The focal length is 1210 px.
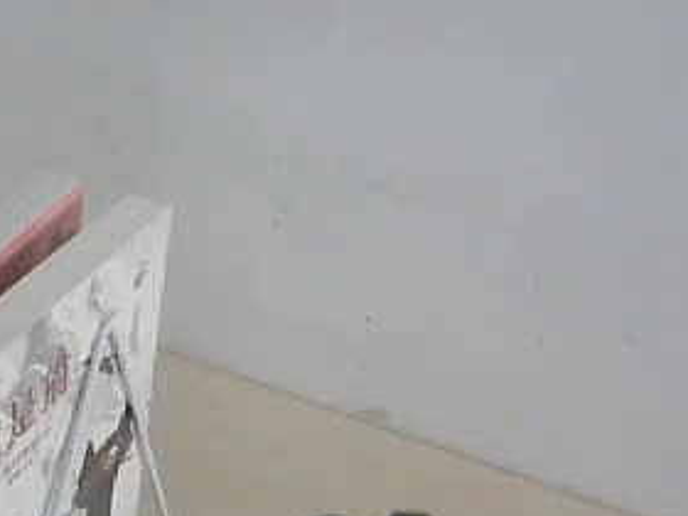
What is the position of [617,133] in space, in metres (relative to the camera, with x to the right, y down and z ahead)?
(0.132, -0.060, 0.581)

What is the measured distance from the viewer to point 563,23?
0.569 metres

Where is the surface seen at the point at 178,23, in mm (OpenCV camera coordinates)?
(-89, -126, 657)

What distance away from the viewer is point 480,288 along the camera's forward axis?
649 millimetres

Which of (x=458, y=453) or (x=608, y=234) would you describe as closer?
(x=608, y=234)

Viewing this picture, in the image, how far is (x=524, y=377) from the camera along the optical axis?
661 mm

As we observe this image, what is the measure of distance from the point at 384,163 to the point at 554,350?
0.444 feet

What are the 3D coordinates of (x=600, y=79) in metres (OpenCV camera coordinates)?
(0.122, -0.085, 0.573)

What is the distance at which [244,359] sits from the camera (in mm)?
738

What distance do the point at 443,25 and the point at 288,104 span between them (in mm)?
101

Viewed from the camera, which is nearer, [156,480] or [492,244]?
[156,480]

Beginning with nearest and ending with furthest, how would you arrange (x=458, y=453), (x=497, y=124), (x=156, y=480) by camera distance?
(x=156, y=480) < (x=497, y=124) < (x=458, y=453)

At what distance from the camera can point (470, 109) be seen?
0.608 meters

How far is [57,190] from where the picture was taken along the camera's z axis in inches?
18.00

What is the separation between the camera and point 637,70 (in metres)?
0.564

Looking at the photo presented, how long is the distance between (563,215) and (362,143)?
113mm

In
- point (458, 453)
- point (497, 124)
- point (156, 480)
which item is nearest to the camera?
point (156, 480)

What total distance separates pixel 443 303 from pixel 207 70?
181 mm

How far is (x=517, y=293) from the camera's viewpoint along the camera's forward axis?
0.641 m

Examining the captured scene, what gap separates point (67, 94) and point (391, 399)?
25.8 centimetres

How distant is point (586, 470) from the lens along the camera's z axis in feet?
2.201

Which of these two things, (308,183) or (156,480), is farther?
(308,183)
